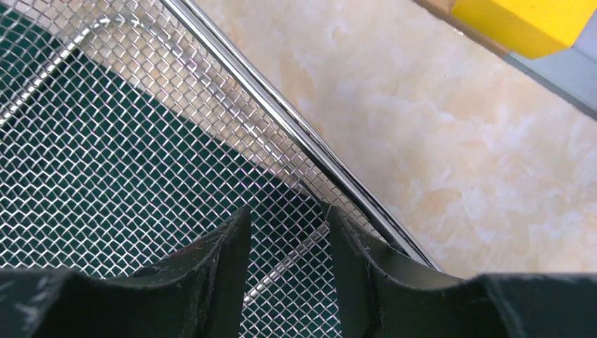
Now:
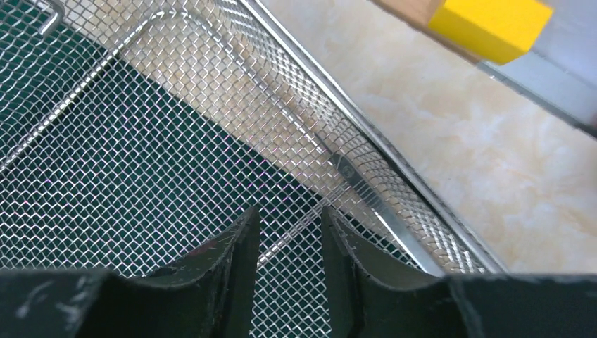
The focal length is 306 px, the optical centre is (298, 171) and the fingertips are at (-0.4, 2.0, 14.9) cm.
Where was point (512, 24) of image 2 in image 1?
[557, 14]
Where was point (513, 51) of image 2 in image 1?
[553, 45]
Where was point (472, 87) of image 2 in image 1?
[500, 85]
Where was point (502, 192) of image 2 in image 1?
[528, 201]
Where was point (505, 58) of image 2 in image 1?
[540, 52]
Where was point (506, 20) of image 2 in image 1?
[550, 9]
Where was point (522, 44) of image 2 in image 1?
[564, 38]
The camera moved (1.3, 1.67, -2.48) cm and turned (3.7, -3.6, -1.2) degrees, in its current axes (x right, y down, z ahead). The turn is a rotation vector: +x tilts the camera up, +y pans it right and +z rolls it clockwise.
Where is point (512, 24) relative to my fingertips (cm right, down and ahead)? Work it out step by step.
Match in image 1: (557, 14)
Lens distortion: small
Without the rotation = (557, 14) rotated by (-3.7, 3.6, 1.2) degrees = (586, 36)
Shift in x = 586 - 512 = 74 px
Pixels from centre = 586 - 298 = 288 px
Depth = (focal length * move right - pixels from centre * move ahead) / shift = (306 * 1.3 - 288 * (-2.48)) / 74 = (397.8 - (-714.24)) / 74 = 1112.04 / 74 = 15.0 cm
Right of the camera ≈ 10.7 cm
Down from the camera ≈ -7.3 cm
From the fingertips = (right, down, depth) - fingertips = (10.7, -7.3, 15.0) - (-0.4, 2.0, 14.9) = (11.1, -9.3, 0.1) cm
Would the fingertips close on that exact spot? no
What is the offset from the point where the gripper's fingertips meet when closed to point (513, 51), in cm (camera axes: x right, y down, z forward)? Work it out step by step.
Match in image 1: (553, 45)
Lens distortion: small
Without the rotation = (553, 45) rotated by (-3.7, 3.6, 1.2) degrees = (583, 67)
Shift in x = 583 - 513 = 70 px
Pixels from centre = 583 - 298 = 285 px
Depth = (focal length * move right - pixels from centre * move ahead) / shift = (306 * 1.3 - 285 * (-2.48)) / 70 = (397.8 - (-706.8)) / 70 = 1104.6 / 70 = 15.8 cm
Right of the camera ≈ 11.3 cm
Down from the camera ≈ -6.3 cm
From the fingertips = (right, down, depth) - fingertips = (11.3, -6.3, 15.8) - (-0.4, 2.0, 14.9) = (11.7, -8.3, 0.9) cm
Would the fingertips close on that exact spot? no
